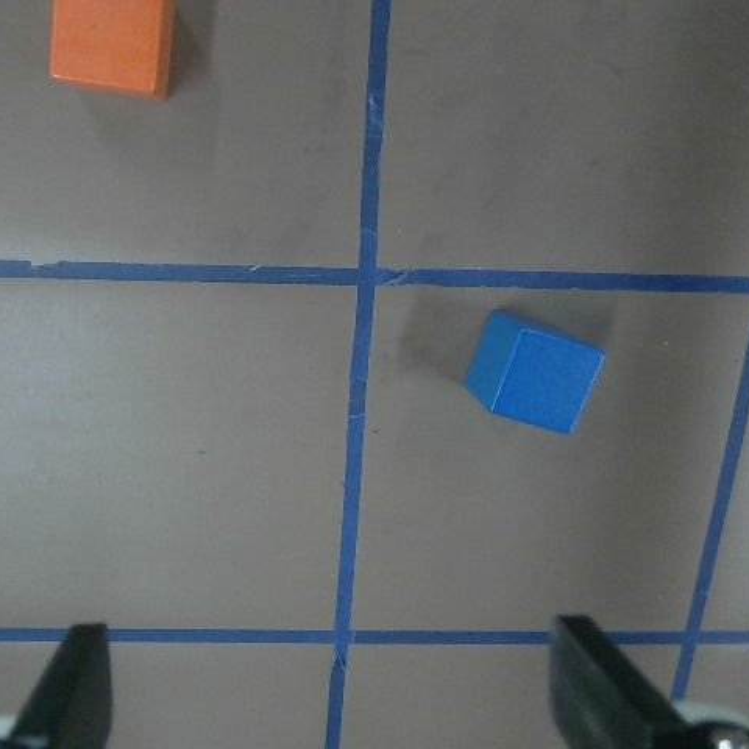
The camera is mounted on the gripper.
How far above or below the gripper's pointing line is the blue block in the wrist camera image? A rough figure will do. Up: 3 cm
How far is it, along the gripper's heading, from the fingertips to the blue block? A rough figure will do. 23 cm
How much do the fingers need to go left or right to get in line with the blue block? A rough figure will do. Right: 13 cm
